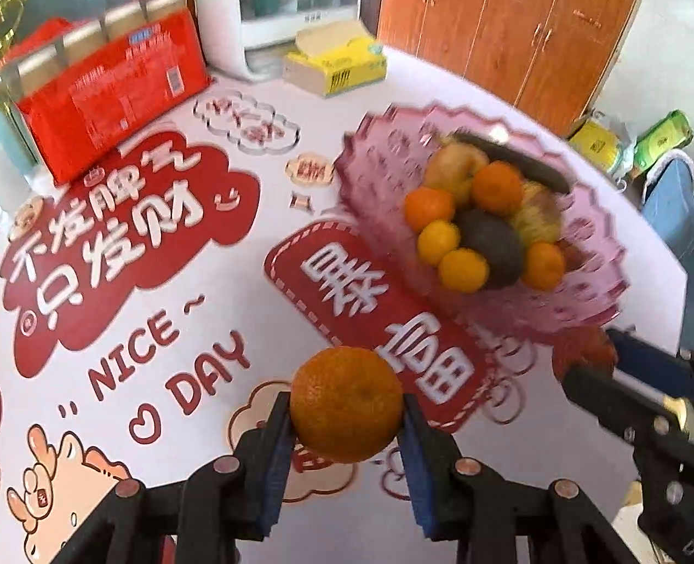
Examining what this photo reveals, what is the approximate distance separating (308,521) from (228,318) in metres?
0.158

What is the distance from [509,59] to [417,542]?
6.465ft

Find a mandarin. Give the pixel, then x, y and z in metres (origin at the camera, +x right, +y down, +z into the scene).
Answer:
(347, 403), at (0.000, 0.035, 0.094)

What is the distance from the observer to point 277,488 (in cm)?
7.4

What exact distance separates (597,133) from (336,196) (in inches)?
71.53

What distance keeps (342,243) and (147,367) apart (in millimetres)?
191

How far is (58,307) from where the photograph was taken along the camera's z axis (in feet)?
0.775

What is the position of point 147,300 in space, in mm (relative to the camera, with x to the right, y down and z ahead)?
(-168, 12, 248)

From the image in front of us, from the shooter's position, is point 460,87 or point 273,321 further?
point 460,87

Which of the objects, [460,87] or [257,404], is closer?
[257,404]

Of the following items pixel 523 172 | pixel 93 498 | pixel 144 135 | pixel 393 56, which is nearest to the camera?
pixel 93 498

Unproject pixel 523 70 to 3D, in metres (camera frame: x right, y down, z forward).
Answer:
(0.909, -1.128, 1.324)

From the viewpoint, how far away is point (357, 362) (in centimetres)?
10.1

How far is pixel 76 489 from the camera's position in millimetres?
157

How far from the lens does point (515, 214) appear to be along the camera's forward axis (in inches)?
10.26

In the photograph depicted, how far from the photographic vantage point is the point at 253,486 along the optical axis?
68 millimetres

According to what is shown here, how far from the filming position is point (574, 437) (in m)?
0.211

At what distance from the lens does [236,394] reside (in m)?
0.216
